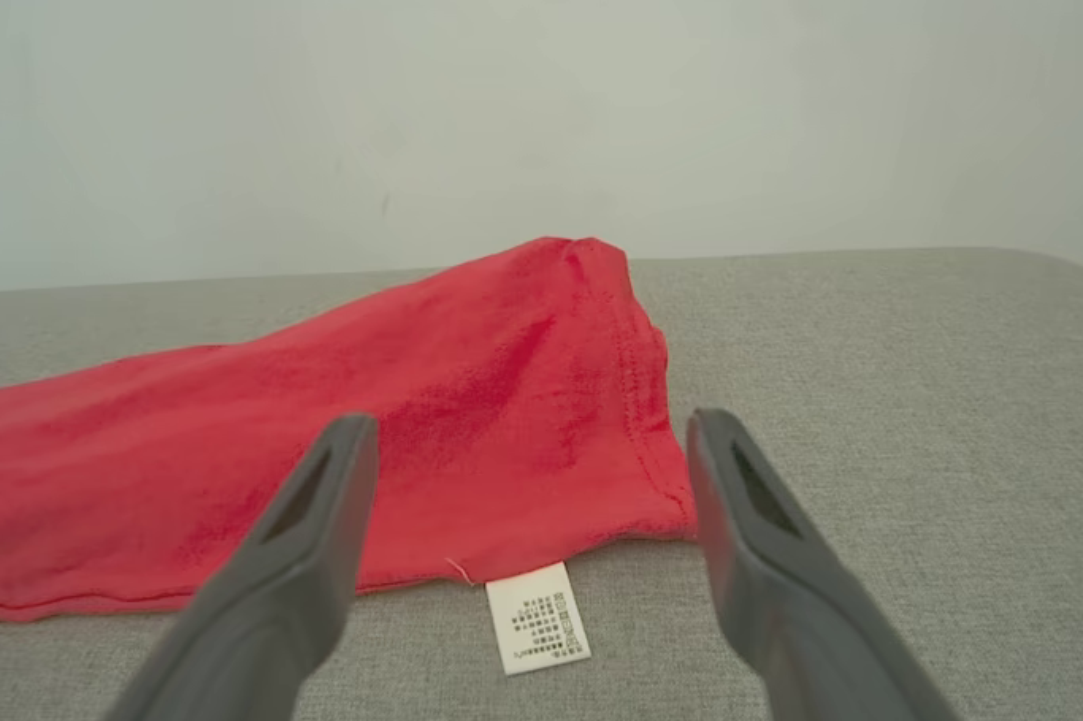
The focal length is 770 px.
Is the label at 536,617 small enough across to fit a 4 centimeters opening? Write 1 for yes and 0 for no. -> 1
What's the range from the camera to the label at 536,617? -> 24.0 centimeters
